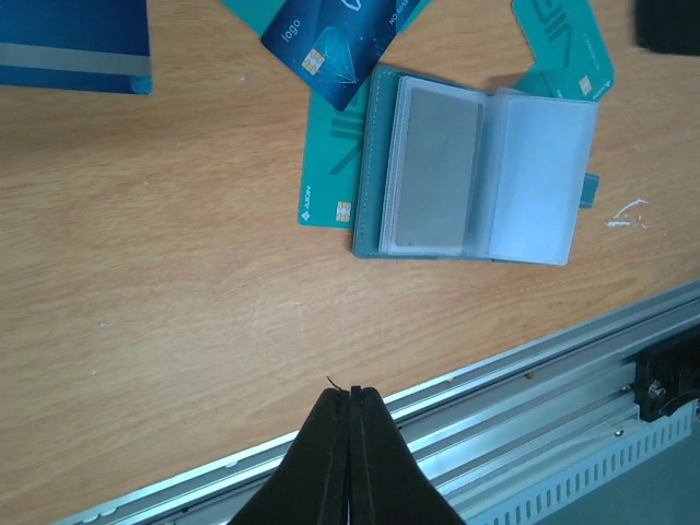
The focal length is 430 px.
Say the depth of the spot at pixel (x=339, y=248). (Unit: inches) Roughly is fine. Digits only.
10

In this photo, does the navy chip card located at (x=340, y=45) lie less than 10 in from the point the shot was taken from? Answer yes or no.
yes

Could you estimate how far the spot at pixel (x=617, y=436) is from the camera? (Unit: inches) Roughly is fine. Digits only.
15

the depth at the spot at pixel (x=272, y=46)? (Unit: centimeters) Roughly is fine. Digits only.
21

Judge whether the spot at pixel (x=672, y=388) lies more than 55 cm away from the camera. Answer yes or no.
no

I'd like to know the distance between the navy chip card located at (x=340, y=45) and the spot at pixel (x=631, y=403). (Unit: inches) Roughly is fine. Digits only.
15

